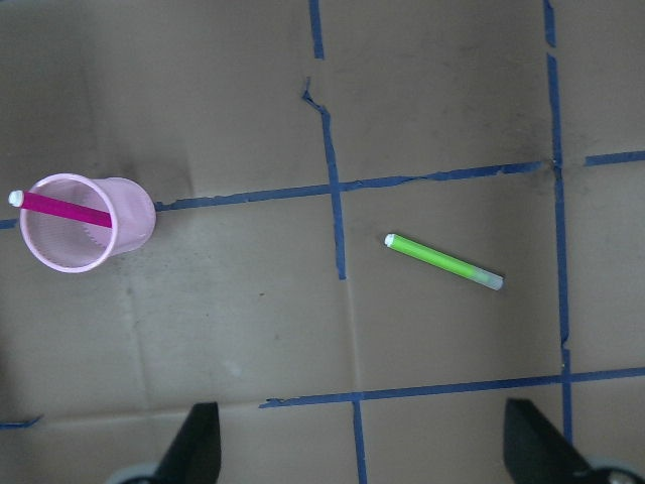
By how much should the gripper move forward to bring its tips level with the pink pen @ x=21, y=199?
250 mm

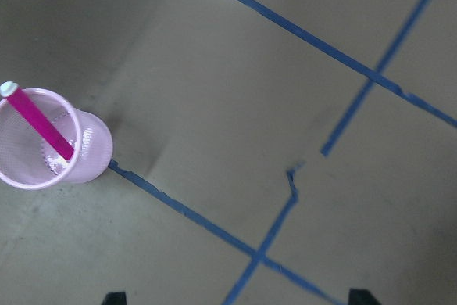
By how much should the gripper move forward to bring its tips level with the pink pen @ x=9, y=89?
154 mm

